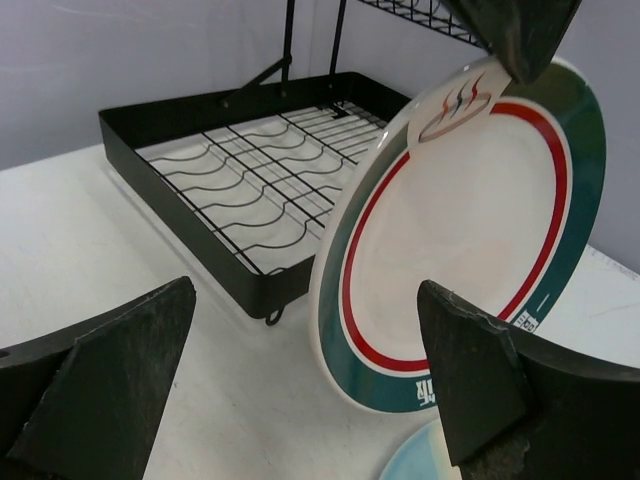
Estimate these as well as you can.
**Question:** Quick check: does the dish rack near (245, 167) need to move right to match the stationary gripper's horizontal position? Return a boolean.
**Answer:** True

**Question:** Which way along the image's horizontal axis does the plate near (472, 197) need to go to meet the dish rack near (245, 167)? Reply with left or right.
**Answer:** Left.

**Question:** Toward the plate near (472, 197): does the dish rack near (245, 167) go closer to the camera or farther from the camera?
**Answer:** Closer.

